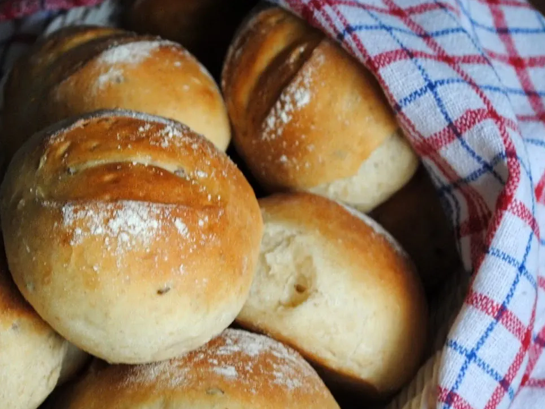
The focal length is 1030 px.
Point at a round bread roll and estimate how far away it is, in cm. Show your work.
Position in the image: (130, 234)
Endpoints: (16, 158), (241, 307)
Size in the image = √((241 − 16)² + (307 − 158)²) = 270 px
Physical size ≈ 9.2 cm
Distance from the camera = focal length × physical size ÷ size in the image = 1030 × 9.2 ÷ 270 = 35.1 cm
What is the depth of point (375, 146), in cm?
43.9
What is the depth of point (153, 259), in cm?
34.5
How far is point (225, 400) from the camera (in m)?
0.367
